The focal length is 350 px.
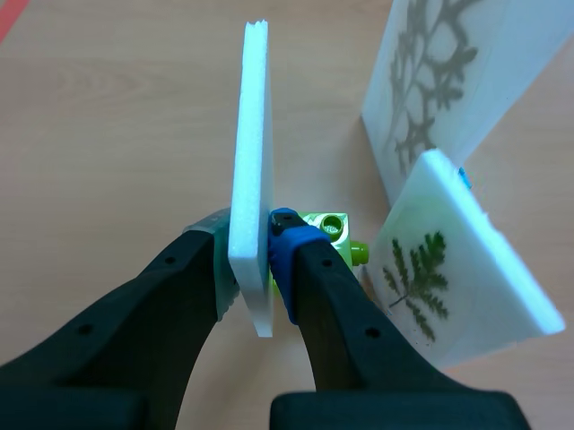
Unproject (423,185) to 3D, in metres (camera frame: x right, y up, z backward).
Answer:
(0.041, 0.009, -0.111)

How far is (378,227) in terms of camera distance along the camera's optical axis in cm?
20.3

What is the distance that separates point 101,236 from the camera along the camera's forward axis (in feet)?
0.636

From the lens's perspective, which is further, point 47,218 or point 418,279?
point 47,218

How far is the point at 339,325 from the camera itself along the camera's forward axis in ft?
0.215

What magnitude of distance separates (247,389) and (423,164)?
0.410ft

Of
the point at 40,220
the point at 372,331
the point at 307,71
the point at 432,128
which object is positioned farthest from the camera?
the point at 307,71

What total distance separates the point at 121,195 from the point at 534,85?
30.5 cm

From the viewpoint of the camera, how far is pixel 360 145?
232 millimetres

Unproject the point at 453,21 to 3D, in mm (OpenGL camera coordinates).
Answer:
(57, 68, -123)

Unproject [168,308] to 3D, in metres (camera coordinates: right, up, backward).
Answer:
(-0.028, -0.022, -0.079)

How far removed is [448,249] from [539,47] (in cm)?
6.0

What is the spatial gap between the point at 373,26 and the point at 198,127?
0.579ft

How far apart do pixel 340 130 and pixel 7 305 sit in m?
0.213

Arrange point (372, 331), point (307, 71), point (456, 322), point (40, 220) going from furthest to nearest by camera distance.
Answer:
point (307, 71)
point (40, 220)
point (456, 322)
point (372, 331)

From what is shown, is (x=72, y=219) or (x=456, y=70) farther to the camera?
(x=72, y=219)

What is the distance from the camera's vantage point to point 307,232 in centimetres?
10.1

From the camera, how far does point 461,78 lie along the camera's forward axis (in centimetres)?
12.3

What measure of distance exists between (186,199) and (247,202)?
13.5cm

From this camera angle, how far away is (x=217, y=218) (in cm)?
11.2

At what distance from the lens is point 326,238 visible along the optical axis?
99mm

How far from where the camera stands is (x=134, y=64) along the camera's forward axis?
0.862ft

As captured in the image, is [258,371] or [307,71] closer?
[258,371]
